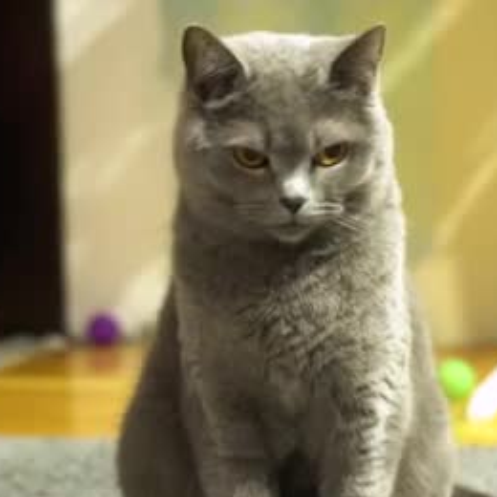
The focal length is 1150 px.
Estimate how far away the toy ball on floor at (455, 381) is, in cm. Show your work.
Edge pixels: (457, 357), (457, 401)
Actual span ≈ 7.8 cm
Apparent span = 401 - 357 = 44 px
Distance = focal length * actual span / apparent span = 1150 * 7.8 / 44 = 203.9 cm
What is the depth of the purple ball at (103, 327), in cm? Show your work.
Edge pixels: (84, 330), (121, 330)
Actual span ≈ 8.5 cm
Apparent span = 121 - 84 = 37 px
Distance = focal length * actual span / apparent span = 1150 * 8.5 / 37 = 264.2 cm
